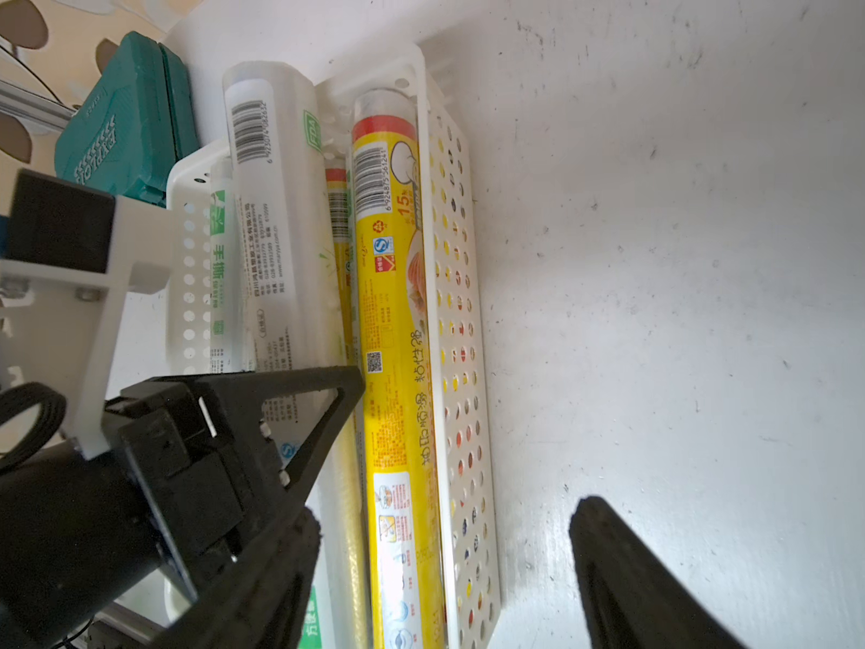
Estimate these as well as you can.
Q1. how far ahead along the gripper direction is the white plastic wrap roll located at (275, 225)
Use a full sentence.
A1. Counting only the direction the gripper points, the white plastic wrap roll located at (275, 225) is ahead of the jaw tips by 129mm.

Q2. which direction should the robot hand go, and how much, to face the white plastic wrap roll located at (275, 225) straight on
Use a full sentence.
A2. The alignment correction needed for the white plastic wrap roll located at (275, 225) in the gripper's own frame is 85mm to the left and 44mm up.

Q3. left or right of the jaws: the yellow roll located at (393, 337)
Use a full sentence.
A3. To reach the yellow roll located at (393, 337), the hand has to go left.

Q4. Camera-to-yellow roll located at (393, 337) range? Use a full sentence.
A4. From the lens, the yellow roll located at (393, 337) is about 205mm away.

